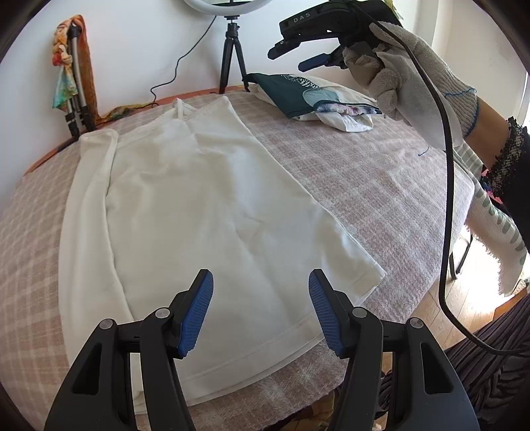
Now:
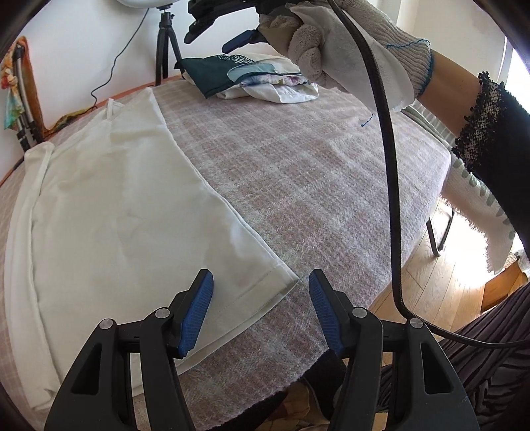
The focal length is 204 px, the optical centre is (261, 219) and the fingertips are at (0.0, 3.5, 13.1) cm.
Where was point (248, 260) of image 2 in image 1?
[356, 260]
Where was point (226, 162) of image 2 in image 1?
[319, 182]
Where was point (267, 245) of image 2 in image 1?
[364, 250]
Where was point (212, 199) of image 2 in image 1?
[324, 213]
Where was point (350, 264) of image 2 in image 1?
[411, 268]
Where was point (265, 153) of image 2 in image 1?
[346, 177]
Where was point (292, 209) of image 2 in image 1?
[373, 226]
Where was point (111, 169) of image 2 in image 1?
[206, 170]
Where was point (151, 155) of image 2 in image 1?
[252, 164]
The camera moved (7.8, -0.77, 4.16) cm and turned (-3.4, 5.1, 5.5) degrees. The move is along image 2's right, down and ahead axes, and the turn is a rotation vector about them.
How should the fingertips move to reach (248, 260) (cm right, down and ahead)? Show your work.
Match in image 1: (356, 260)
Lens distortion: too large to triangulate
Depth: about 13.6 cm
Right of the camera = (x - centre x) * depth / focal length = (248 - 261) * 13.6 / 204 = -0.9 cm
Down from the camera = (y - centre y) * depth / focal length = (260 - 219) * 13.6 / 204 = 2.7 cm
Offset = (right, down, depth) - fingertips = (-0.9, 2.7, 13.6) - (0.0, 3.5, 13.1) = (-0.9, -0.8, 0.5) cm
Would the fingertips close on that exact spot? maybe
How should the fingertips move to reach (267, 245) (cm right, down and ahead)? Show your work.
Match in image 1: (364, 250)
Lens distortion: too large to triangulate
Depth: about 14.2 cm
Right of the camera = (x - centre x) * depth / focal length = (267 - 261) * 14.2 / 204 = 0.4 cm
Down from the camera = (y - centre y) * depth / focal length = (245 - 219) * 14.2 / 204 = 1.8 cm
Offset = (right, down, depth) - fingertips = (0.4, 1.8, 14.2) - (0.0, 3.5, 13.1) = (0.4, -1.7, 1.1) cm
Would the fingertips close on that exact spot? no
